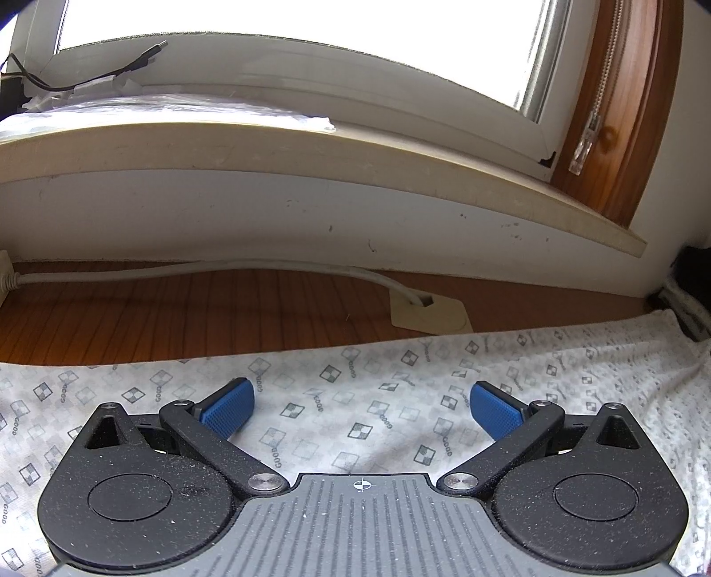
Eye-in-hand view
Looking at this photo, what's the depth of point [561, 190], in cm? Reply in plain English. Seen from the camera, point [561, 190] lies at a depth of 37.4 centimetres.
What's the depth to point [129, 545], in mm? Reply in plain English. The distance from the camera to point [129, 545] is 36 millimetres.
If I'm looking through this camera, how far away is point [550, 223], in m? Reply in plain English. Along the camera's viewing axis, point [550, 223] is 0.258 metres out.
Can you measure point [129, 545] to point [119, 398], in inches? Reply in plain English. Point [119, 398] lies at a distance from point [129, 545] of about 4.3 inches.
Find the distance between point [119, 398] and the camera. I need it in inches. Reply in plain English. The distance from the camera to point [119, 398] is 4.7 inches.
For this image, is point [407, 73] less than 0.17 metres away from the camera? no
